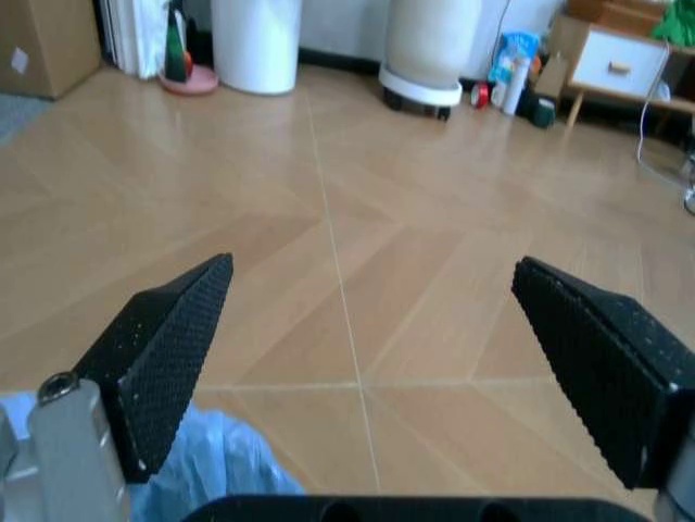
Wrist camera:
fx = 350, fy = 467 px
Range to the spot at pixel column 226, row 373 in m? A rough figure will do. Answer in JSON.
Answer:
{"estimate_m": 0.54}
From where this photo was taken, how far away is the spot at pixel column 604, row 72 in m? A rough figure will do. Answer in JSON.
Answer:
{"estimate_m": 1.81}
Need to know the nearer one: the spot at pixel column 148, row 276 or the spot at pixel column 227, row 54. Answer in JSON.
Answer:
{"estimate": "spot at pixel column 148, row 276"}
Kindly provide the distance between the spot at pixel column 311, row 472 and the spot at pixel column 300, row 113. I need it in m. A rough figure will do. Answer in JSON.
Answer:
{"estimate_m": 1.10}
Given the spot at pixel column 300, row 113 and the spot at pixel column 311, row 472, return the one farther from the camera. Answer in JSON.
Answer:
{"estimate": "spot at pixel column 300, row 113"}
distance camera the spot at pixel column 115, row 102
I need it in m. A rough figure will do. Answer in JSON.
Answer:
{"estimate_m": 1.12}
